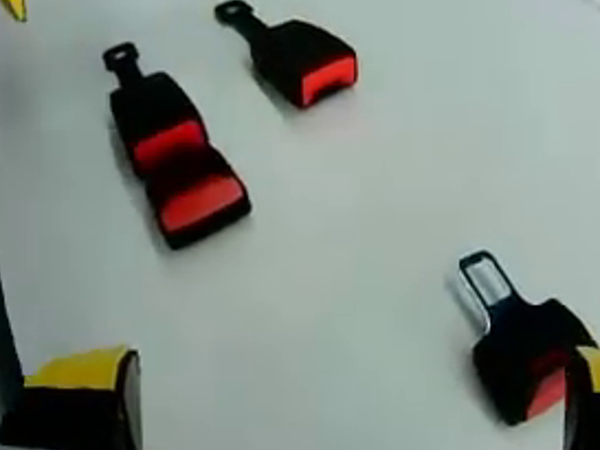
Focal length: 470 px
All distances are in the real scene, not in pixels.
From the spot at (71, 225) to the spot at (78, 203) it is 0.016 metres.
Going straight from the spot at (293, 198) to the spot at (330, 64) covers 0.099 metres.
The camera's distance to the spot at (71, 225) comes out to 0.254 metres.
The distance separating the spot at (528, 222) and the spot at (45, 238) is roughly 0.285 metres.
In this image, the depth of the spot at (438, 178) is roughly 0.270 metres.
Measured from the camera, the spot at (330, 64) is 0.296 metres away.
